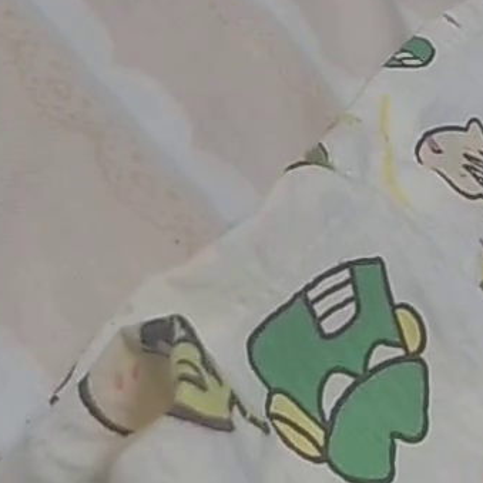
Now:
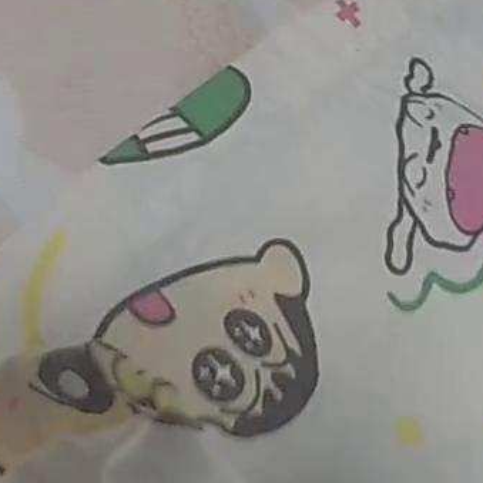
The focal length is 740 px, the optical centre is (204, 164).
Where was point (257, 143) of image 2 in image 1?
[353, 146]
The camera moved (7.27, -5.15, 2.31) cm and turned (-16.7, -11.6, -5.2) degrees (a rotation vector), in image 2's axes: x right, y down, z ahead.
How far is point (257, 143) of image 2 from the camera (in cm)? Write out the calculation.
Same point in image 1: (353, 146)
Lens distortion: small
Corrected for the turn = (353, 146) rotated by (16.7, 11.6, 5.2) degrees = (543, -64)
Shift in x = 543 - 257 = 286 px
Pixels from centre = 543 - 204 = 339 px
Depth = (focal length * move right - pixels from centre * move ahead) / shift = (740 * 7.27 - 339 * 2.31) / 286 = (5379.8 - 783.09) / 286 = 4596.71 / 286 = 16.1 cm
